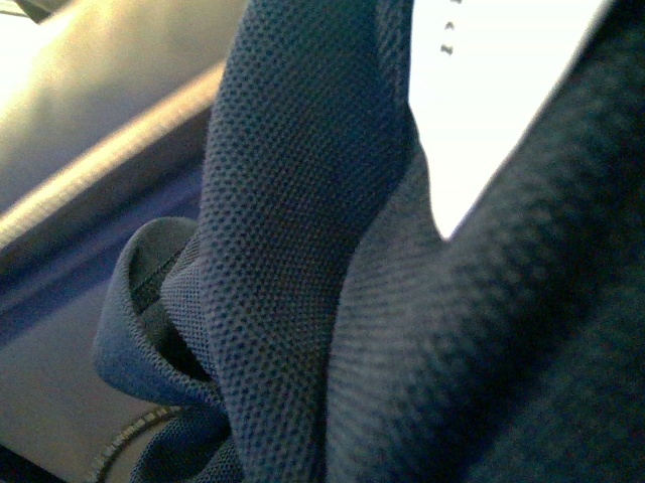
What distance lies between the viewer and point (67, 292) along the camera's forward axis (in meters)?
0.260

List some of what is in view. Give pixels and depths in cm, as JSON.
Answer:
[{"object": "soft grey-blue woven garment", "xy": [303, 253], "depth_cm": 6.3}]

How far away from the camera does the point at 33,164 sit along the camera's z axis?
0.204 m

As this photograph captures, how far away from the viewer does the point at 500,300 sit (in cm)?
4.8

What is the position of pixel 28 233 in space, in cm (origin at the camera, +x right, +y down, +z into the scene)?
(-15.5, -0.7, 20.9)

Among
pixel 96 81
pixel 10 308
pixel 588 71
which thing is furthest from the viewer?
pixel 10 308

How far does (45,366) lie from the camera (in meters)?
0.285

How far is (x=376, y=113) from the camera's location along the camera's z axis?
0.212 ft

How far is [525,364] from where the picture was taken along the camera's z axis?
1.94 inches

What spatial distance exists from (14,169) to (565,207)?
0.249 m

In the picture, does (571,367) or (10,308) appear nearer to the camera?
(571,367)

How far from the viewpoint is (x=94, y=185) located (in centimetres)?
20.0

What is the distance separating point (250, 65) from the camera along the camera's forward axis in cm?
6.0

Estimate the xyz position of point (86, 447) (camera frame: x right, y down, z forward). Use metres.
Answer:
(-0.193, 0.165, 0.324)

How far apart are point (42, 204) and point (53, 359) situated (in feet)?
0.454

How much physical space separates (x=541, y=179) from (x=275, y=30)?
0.044m

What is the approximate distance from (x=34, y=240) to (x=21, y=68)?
0.092 m

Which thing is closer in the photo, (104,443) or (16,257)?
(16,257)
